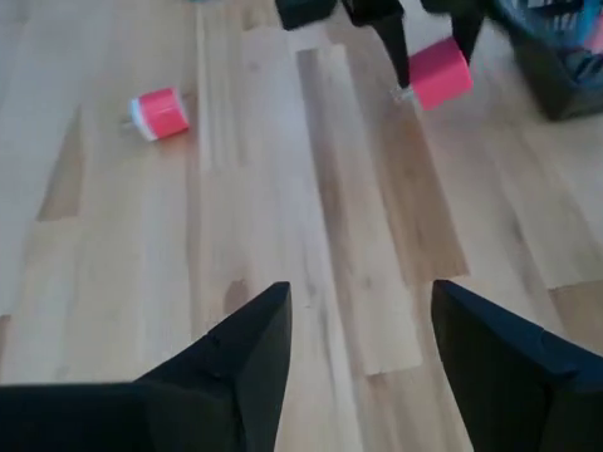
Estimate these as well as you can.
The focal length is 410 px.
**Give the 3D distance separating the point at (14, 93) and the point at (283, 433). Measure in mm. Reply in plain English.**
A string stretched from the point at (14, 93) to the point at (283, 433) would measure 381 millimetres.

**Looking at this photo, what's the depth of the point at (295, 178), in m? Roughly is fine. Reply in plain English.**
The point at (295, 178) is at a depth of 0.31 metres.

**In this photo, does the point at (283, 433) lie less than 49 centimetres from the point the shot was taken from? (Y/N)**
Y.

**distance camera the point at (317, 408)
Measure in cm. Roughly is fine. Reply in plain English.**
The point at (317, 408) appears at a camera distance of 24 centimetres.

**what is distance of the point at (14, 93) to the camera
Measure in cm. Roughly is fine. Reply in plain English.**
The distance between the lens and the point at (14, 93) is 39 centimetres.

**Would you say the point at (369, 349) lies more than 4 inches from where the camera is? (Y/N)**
Y.

